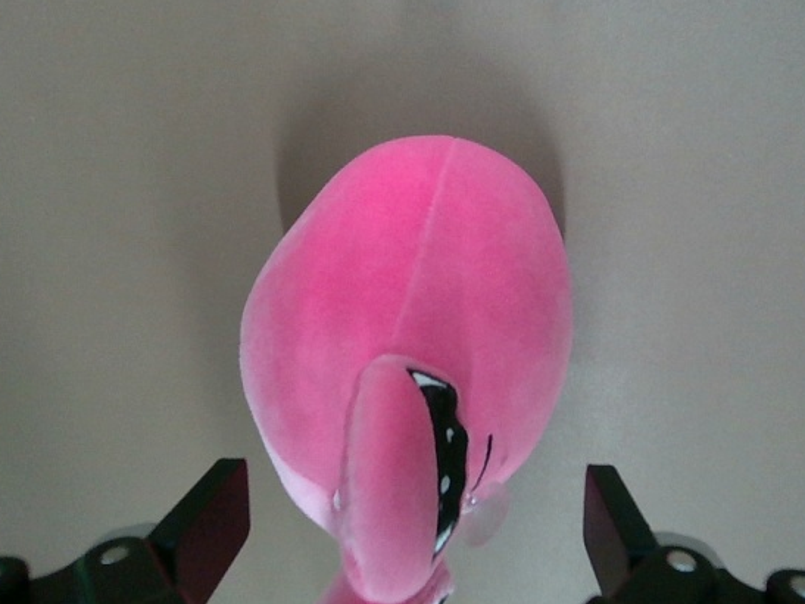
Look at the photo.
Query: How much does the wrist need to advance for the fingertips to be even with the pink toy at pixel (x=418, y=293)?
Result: 1.3 cm
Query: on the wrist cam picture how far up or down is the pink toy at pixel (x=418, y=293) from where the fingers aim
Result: 5.8 cm up
